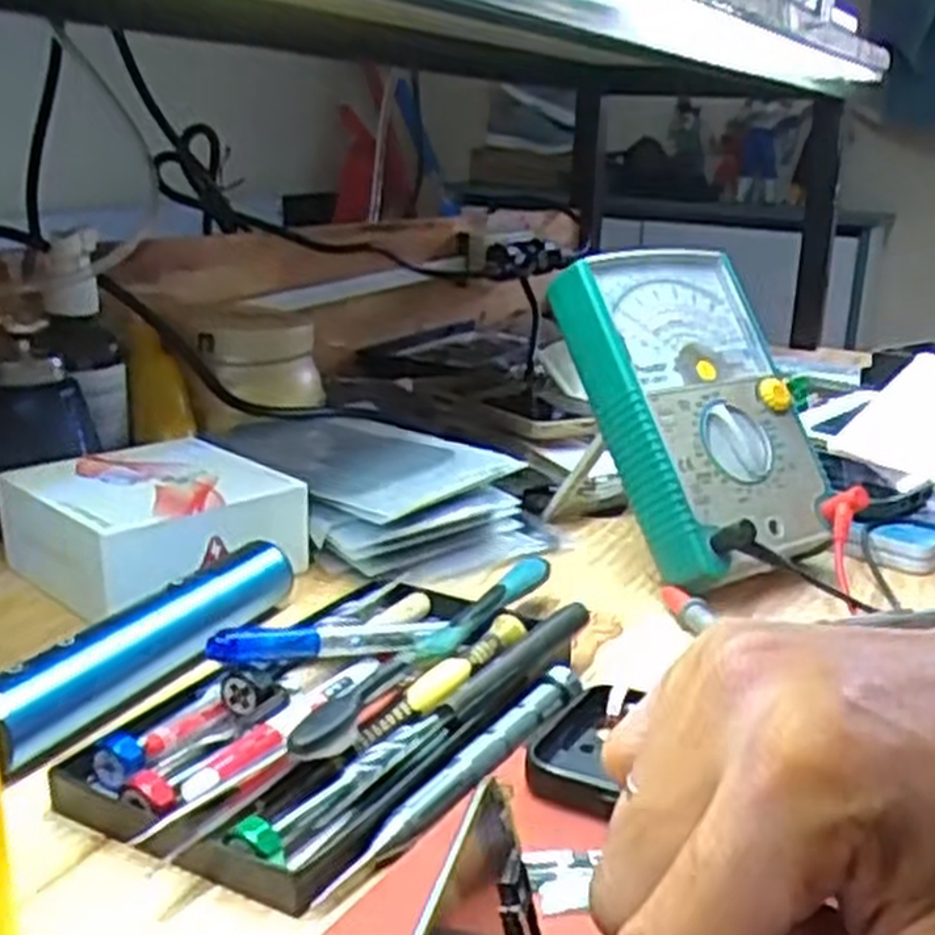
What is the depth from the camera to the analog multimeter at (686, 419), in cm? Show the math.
Edges: (626, 251), (762, 572)
Actual span across the line of sight ≈ 17.2 cm
Apparent span = √((762 - 626)² + (572 - 251)²) = 349 px
Focal length ≈ 1060 px
Distance from the camera = focal length · actual span / apparent span = 1060 · 17.2 / 349 = 52.2 cm
